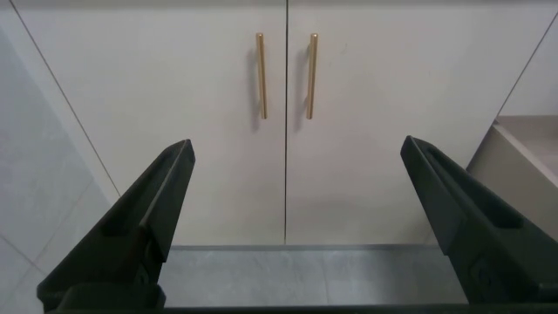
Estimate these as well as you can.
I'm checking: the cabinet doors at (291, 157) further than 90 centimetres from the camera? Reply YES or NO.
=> NO
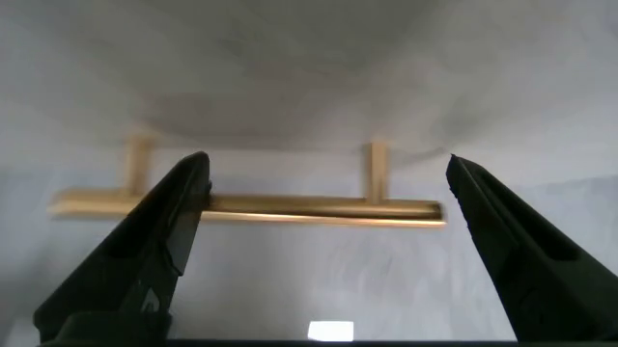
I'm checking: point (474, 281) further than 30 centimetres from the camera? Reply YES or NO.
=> YES
